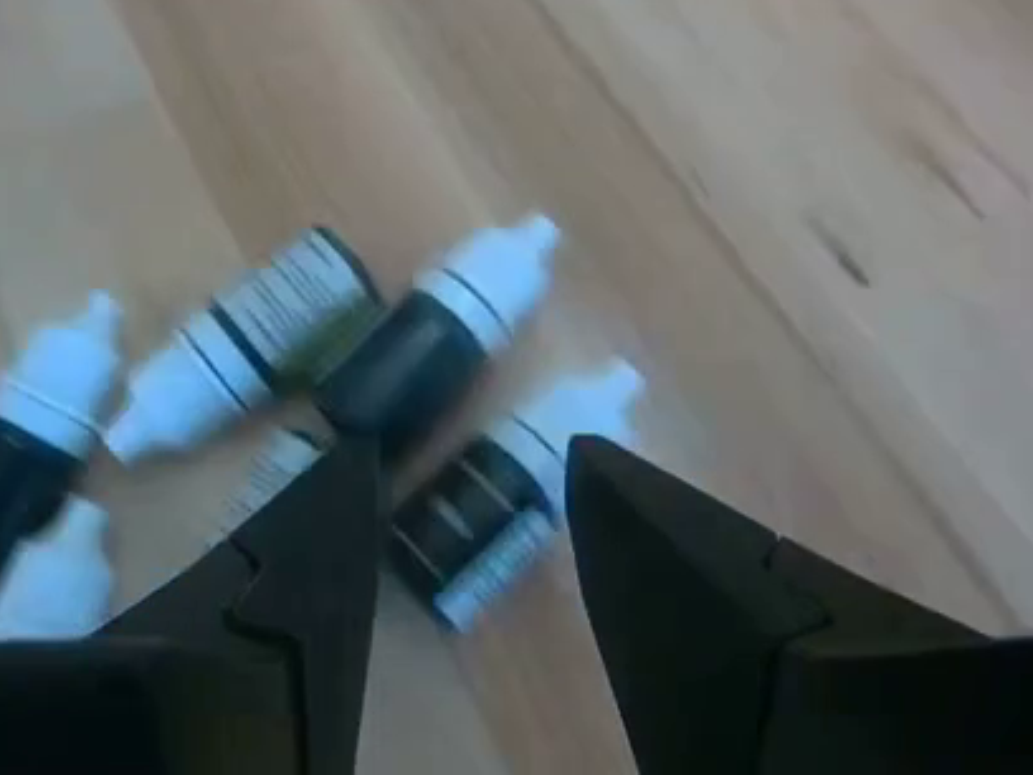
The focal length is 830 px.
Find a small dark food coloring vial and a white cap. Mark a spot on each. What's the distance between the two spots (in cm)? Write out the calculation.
Small dark food coloring vial: pixel (6, 469), depth ≈ 12.2 cm
White cap: pixel (484, 282), depth ≈ 13.0 cm
Difference across the image ≈ 7.7 cm
Depth difference = 13.0 - 12.2 = 0.8 cm
Distance = sqrt(difference across the image^2 + depth difference^2) = sqrt(7.7^2 + 0.8^2) = 7.7 cm
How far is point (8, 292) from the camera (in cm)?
15.1
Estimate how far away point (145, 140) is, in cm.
16.1
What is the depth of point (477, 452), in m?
0.121
